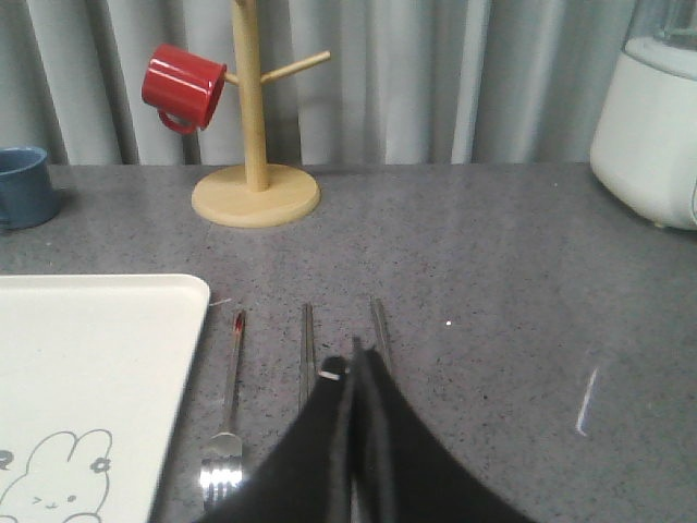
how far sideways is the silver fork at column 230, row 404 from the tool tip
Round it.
8 cm left
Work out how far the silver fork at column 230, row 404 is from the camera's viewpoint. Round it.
approximately 37 cm
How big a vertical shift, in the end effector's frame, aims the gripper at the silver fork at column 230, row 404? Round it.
16 cm down
